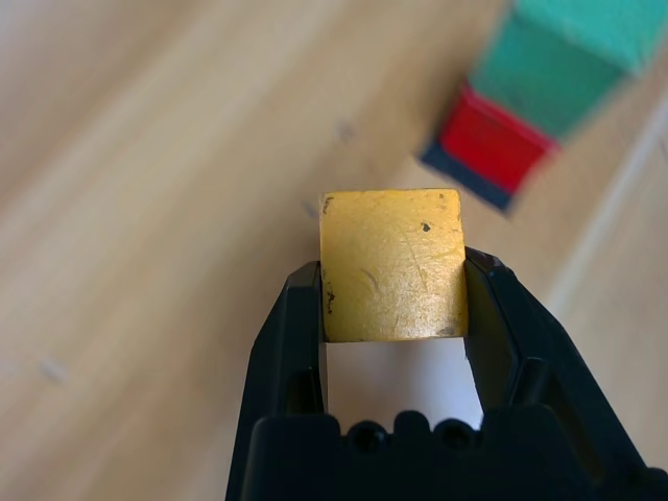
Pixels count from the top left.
What's the depth to the spot at pixel (x=120, y=187)? 18.5 cm
Give the depth of the spot at pixel (x=553, y=63) relative to the camera. 12.4 cm
The spot at pixel (x=187, y=272) nearer to the lens than the spot at pixel (x=46, y=46)? (yes/no) yes
I want to know how far the spot at pixel (x=622, y=154) is from the camera. 18.8 cm
Depth reading at the spot at pixel (x=3, y=109)? 19.4 cm
How far is the spot at pixel (x=76, y=52) from where the picture was taken? 20.3 cm
